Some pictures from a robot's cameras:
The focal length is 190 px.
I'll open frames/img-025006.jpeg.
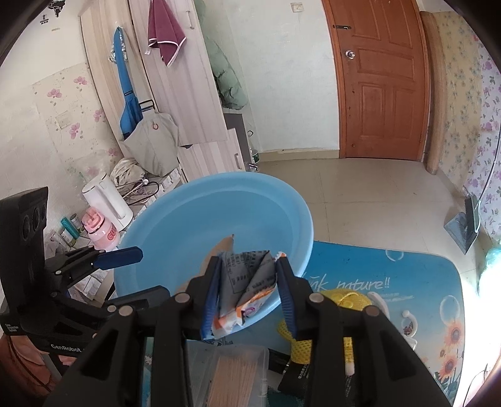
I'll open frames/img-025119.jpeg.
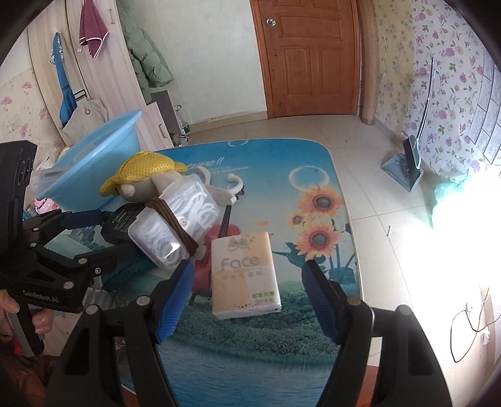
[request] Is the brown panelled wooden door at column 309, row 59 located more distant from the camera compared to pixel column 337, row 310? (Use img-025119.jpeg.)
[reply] Yes
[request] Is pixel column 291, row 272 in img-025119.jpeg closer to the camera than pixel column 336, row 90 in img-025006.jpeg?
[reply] Yes
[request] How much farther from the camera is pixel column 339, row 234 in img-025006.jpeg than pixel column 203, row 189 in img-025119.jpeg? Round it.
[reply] 73 centimetres
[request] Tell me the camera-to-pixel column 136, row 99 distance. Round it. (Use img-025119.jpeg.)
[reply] 69 centimetres
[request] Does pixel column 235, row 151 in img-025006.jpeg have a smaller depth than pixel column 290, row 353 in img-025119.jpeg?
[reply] No
